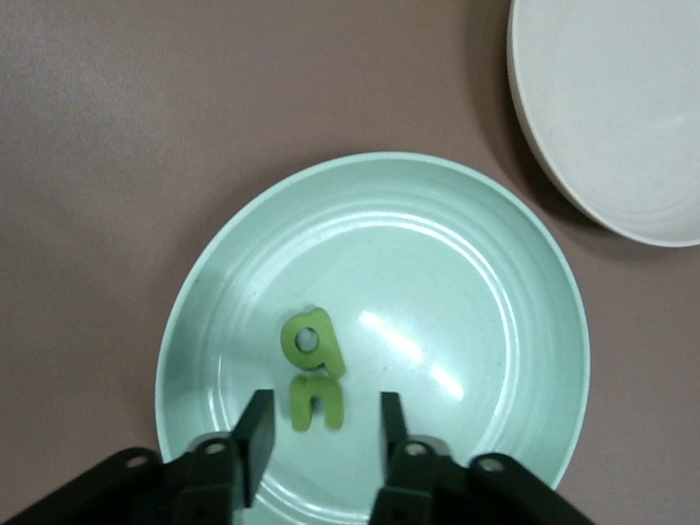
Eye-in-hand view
**Question:** the depth at the surface at column 336, row 19? Give it in centimetres. Answer in a sentence.
**Answer:** The image puts the surface at column 336, row 19 at a depth of 20.1 cm.

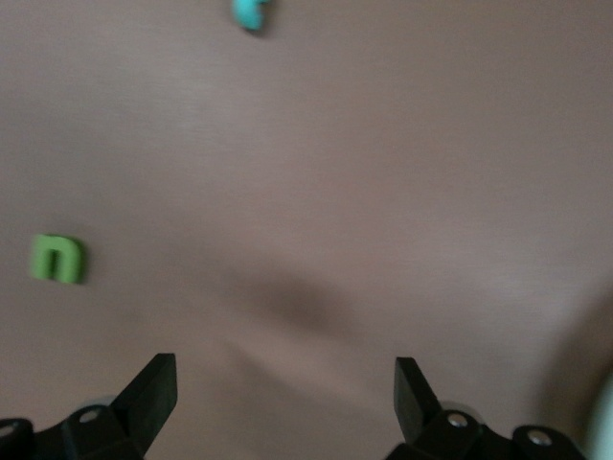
**Question:** the depth at the surface at column 591, row 41? Give it in centimetres. Answer in a sentence.
**Answer:** The image puts the surface at column 591, row 41 at a depth of 19.4 cm.

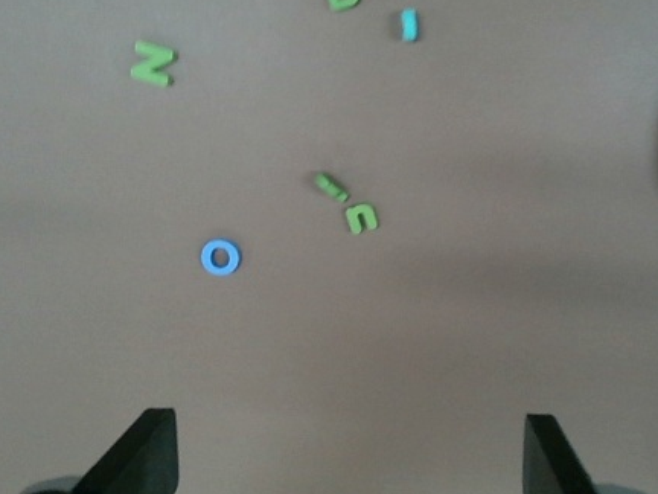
**Question:** the depth at the surface at column 195, row 307? Give it in centimetres. Answer in a sentence.
**Answer:** The image puts the surface at column 195, row 307 at a depth of 56.2 cm.

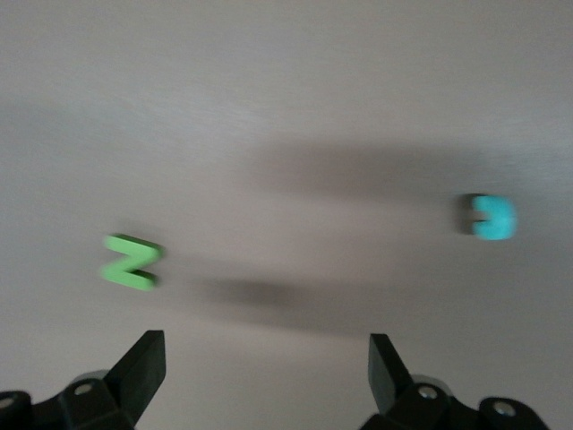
**Question:** the depth at the surface at column 438, row 352? Give it in centimetres. Answer in a sentence.
**Answer:** The image puts the surface at column 438, row 352 at a depth of 22.0 cm.

